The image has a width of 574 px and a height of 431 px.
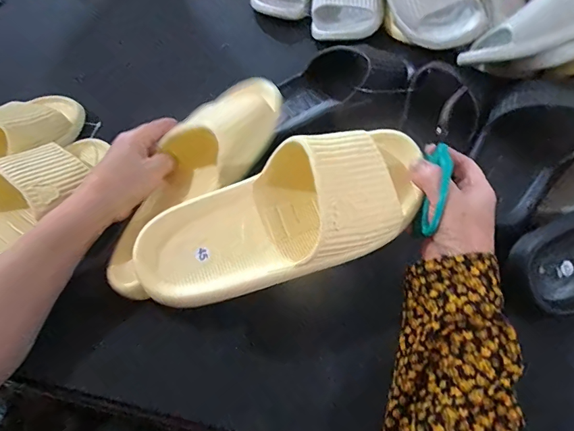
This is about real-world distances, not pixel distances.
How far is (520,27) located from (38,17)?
0.772m

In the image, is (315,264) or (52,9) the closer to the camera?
(315,264)

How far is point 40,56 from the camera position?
74.5 centimetres

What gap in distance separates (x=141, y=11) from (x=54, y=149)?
1.414 ft

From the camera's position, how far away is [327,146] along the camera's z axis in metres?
0.327

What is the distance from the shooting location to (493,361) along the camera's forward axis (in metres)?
0.307

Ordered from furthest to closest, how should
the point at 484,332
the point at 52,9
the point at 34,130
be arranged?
the point at 52,9 > the point at 34,130 > the point at 484,332

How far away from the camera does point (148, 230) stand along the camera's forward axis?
12.91 inches

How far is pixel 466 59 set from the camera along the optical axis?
54.8 centimetres

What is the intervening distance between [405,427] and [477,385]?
6.8 cm

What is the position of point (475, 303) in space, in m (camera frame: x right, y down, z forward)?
(0.143, 0.067, 0.310)

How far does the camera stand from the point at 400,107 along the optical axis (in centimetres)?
51.8

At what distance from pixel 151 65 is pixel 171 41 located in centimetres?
6.9

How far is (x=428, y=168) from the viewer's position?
1.181 feet

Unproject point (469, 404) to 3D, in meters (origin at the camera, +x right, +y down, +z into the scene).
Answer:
(0.128, 0.133, 0.288)

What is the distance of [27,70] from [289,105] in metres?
0.526

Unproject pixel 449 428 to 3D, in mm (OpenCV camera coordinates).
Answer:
(112, 147, 283)

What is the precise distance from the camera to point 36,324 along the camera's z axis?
1.210 feet

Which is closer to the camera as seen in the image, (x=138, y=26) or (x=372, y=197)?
(x=372, y=197)

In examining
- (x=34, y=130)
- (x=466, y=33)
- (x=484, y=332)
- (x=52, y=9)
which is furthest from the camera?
(x=52, y=9)

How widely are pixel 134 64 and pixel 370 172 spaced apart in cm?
66.9

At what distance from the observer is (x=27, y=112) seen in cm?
51.9

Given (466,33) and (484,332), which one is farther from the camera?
(466,33)
